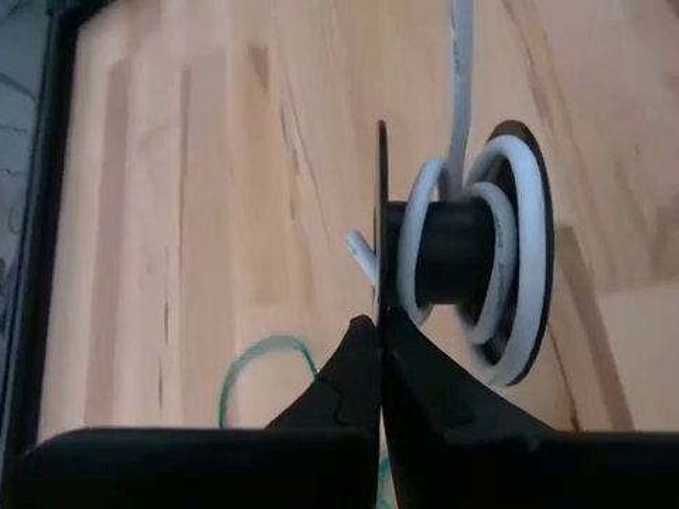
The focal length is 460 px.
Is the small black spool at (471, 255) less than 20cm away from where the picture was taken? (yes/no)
yes
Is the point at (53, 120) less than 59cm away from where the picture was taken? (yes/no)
yes
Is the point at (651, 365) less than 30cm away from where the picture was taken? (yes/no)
yes
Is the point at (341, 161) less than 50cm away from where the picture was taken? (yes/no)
yes
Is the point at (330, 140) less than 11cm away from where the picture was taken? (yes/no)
no
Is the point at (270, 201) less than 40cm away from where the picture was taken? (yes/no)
yes
